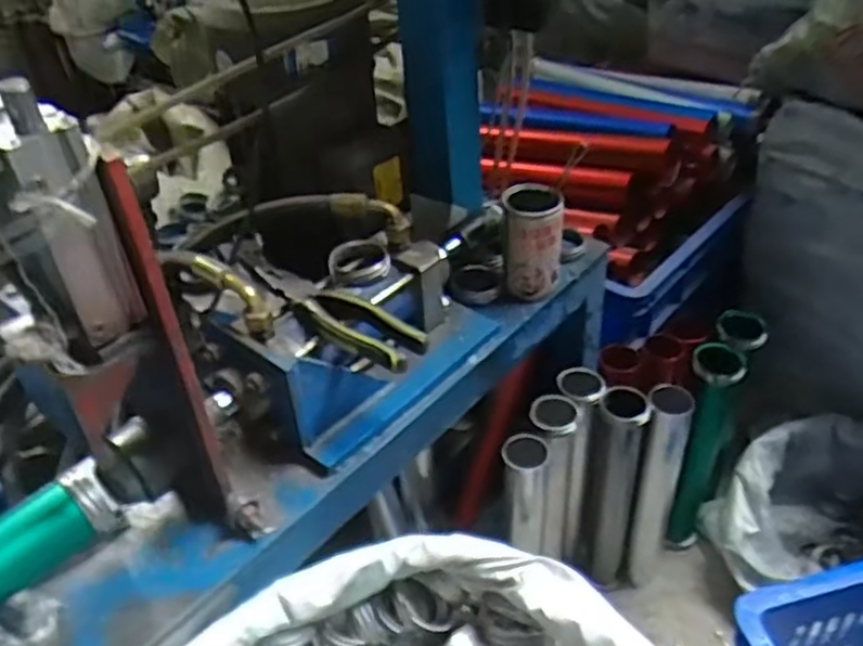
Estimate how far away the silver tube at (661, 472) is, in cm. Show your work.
Edge pixels: (674, 384), (647, 583)
Actual span across the line of sight ≈ 27.0 cm
Span in pixels = √((674 − 647)² + (583 − 384)²) = 201 px
Focal length ≈ 750 px
Depth = focal length × actual span ÷ span in pixels = 750 × 27.0 ÷ 201 = 100.7 cm
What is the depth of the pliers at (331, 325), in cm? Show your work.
Edge pixels: (243, 260), (418, 351)
Actual span across the line of sight ≈ 17.7 cm
Span in pixels = √((418 − 243)² + (351 − 260)²) = 197 px
Depth = focal length × actual span ÷ span in pixels = 750 × 17.7 ÷ 197 = 67.4 cm
